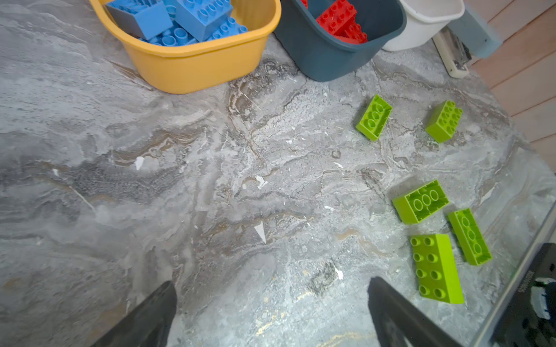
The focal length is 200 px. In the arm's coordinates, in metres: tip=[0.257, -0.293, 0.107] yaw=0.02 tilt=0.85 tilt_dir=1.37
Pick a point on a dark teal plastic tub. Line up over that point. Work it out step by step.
Dark teal plastic tub: pixel (327, 58)
Going straight down, the gripper lands at: (245, 274)
Gap right in the picture ~ 0.081 m
Gap up in the picture ~ 0.218 m
Picture right, in the arm's axes = (cos(yaw), sin(yaw)) = (cos(0.02), sin(0.02)) = (1.000, 0.020)
Picture up, in the arm's axes = (-sin(yaw), cos(yaw)) = (-0.020, 1.000)
Move = gap right * picture right + gap up * picture up = 0.081 * (1.000, 0.020) + 0.218 * (-0.020, 1.000) = (0.077, 0.220) m
Goal = tip + move = (0.257, -0.293) + (0.077, 0.220) = (0.334, -0.073) m
Distance to move = sqrt(0.077**2 + 0.220**2) = 0.233 m
Lined up before moving (within 0.02 m)? 0.233 >= 0.02, so no
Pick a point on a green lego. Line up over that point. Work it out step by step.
Green lego: pixel (433, 254)
Going straight down, the gripper lands at: (245, 274)
Gap right in the picture ~ 0.198 m
Gap up in the picture ~ 0.014 m
Picture right, in the arm's axes = (cos(yaw), sin(yaw)) = (cos(0.02), sin(0.02)) = (1.000, 0.020)
Picture up, in the arm's axes = (-sin(yaw), cos(yaw)) = (-0.020, 1.000)
Move = gap right * picture right + gap up * picture up = 0.198 * (1.000, 0.020) + 0.014 * (-0.020, 1.000) = (0.198, 0.018) m
Goal = tip + move = (0.257, -0.293) + (0.198, 0.018) = (0.455, -0.275) m
Distance to move = sqrt(0.198**2 + 0.018**2) = 0.199 m
Lined up before moving (within 0.02 m)? 0.199 >= 0.02, so no
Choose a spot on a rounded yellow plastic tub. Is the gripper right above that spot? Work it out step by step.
Rounded yellow plastic tub: pixel (186, 69)
Going straight down, the gripper lands at: (245, 274)
Gap right in the picture ~ -0.067 m
Gap up in the picture ~ 0.163 m
Picture right, in the arm's axes = (cos(yaw), sin(yaw)) = (cos(0.02), sin(0.02)) = (1.000, 0.020)
Picture up, in the arm's axes = (-sin(yaw), cos(yaw)) = (-0.020, 1.000)
Move = gap right * picture right + gap up * picture up = -0.067 * (1.000, 0.020) + 0.163 * (-0.020, 1.000) = (-0.070, 0.162) m
Goal = tip + move = (0.257, -0.293) + (-0.070, 0.162) = (0.187, -0.131) m
Distance to move = sqrt((-0.070)**2 + 0.162**2) = 0.176 m
Lined up (within 0.02 m)? 0.176 >= 0.02, so no
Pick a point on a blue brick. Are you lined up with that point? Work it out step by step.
Blue brick: pixel (199, 15)
Going straight down, the gripper lands at: (245, 274)
Gap right in the picture ~ -0.062 m
Gap up in the picture ~ 0.223 m
Picture right, in the arm's axes = (cos(yaw), sin(yaw)) = (cos(0.02), sin(0.02)) = (1.000, 0.020)
Picture up, in the arm's axes = (-sin(yaw), cos(yaw)) = (-0.020, 1.000)
Move = gap right * picture right + gap up * picture up = -0.062 * (1.000, 0.020) + 0.223 * (-0.020, 1.000) = (-0.066, 0.222) m
Goal = tip + move = (0.257, -0.293) + (-0.066, 0.222) = (0.191, -0.071) m
Distance to move = sqrt((-0.066)**2 + 0.222**2) = 0.232 m
Lined up (within 0.02 m)? 0.232 >= 0.02, so no
